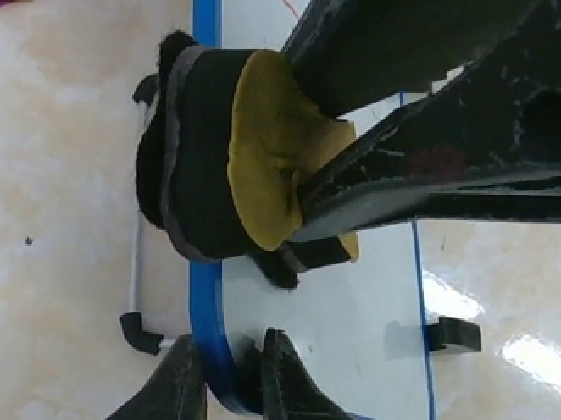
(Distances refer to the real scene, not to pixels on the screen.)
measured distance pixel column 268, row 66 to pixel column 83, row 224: 25.6 cm.
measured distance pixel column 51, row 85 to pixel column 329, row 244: 28.1 cm.
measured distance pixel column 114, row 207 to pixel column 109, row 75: 8.3 cm.
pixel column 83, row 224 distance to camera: 34.6 cm.
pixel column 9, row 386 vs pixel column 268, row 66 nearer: Pixel column 268, row 66.
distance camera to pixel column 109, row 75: 38.2 cm.
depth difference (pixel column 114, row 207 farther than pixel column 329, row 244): 20.3 cm.
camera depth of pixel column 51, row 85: 37.6 cm.
